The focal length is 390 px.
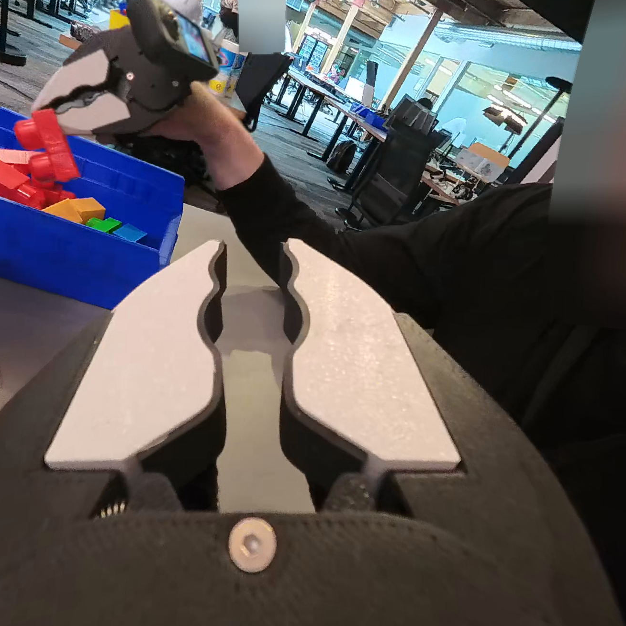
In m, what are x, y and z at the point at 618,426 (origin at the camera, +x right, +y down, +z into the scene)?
(0.224, 0.082, 0.341)

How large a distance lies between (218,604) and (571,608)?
43 mm

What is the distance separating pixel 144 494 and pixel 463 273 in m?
0.441

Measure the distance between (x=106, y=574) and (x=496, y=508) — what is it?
5.4 centimetres

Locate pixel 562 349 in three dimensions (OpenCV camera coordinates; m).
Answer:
(0.210, 0.028, 0.378)

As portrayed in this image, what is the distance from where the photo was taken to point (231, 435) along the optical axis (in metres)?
0.372

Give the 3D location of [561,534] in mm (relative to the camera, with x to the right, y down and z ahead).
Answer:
(33, 30, 63)

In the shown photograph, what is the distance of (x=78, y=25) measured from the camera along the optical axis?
1221 millimetres

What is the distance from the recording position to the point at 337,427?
0.071 metres

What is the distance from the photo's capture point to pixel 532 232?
402 mm

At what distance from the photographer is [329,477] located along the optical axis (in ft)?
0.245

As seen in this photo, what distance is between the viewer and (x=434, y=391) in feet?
0.263

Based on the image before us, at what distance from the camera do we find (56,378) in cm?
7.1

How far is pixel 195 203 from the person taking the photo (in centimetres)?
239.9

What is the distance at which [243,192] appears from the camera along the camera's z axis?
0.452m
